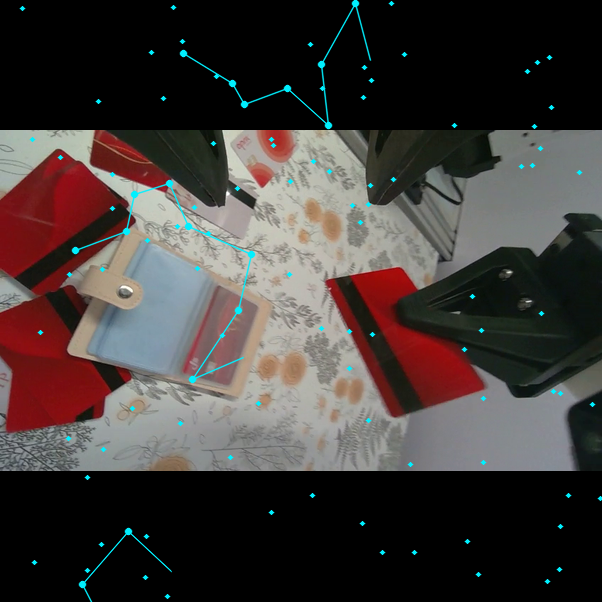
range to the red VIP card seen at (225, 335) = 29.7 cm
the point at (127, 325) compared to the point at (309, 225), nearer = the point at (127, 325)
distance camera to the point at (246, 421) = 32.9 cm
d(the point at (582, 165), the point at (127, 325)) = 84.6 cm
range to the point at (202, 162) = 7.2 cm
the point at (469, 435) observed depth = 56.7 cm
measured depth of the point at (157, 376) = 26.1 cm
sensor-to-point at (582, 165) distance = 60.9 cm
